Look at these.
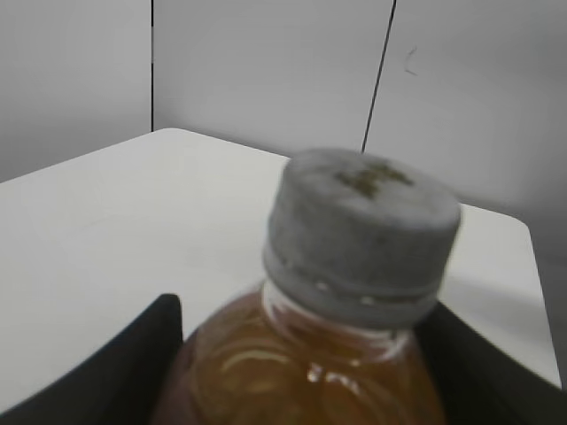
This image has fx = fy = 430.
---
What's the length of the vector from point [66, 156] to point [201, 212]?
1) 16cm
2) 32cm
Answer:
2
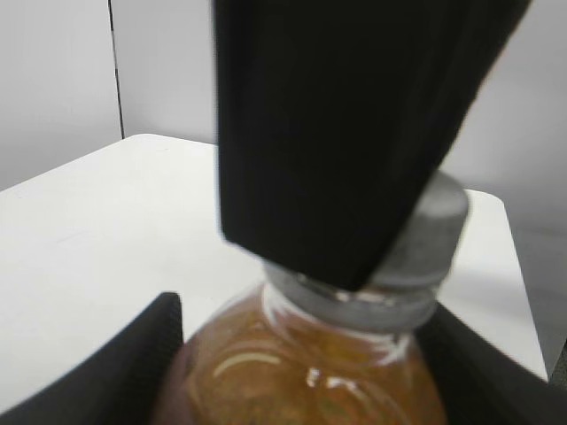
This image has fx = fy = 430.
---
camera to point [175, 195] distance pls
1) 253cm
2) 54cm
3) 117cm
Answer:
2
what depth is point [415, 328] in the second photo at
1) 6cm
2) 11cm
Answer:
2
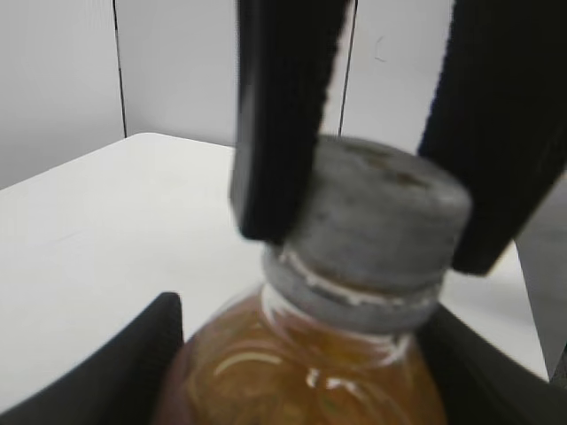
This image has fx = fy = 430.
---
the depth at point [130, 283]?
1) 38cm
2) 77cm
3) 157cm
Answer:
1
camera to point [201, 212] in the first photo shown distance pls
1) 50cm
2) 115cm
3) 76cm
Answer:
1
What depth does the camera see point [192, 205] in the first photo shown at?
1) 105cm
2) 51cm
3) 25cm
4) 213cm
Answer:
2
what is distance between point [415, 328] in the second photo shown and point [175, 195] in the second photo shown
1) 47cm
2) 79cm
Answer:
1
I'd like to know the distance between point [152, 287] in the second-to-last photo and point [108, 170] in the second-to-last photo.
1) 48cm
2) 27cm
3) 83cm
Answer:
2
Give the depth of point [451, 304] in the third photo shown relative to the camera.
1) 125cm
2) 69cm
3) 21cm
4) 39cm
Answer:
4
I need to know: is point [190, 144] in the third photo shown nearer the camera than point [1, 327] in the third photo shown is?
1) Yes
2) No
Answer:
2
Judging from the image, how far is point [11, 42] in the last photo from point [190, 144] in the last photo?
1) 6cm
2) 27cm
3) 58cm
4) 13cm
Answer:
2
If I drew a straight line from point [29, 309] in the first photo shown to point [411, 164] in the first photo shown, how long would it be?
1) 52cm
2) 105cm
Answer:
1
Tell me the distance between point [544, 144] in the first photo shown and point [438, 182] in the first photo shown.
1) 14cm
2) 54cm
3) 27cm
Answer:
1
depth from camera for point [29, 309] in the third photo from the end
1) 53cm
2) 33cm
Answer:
2
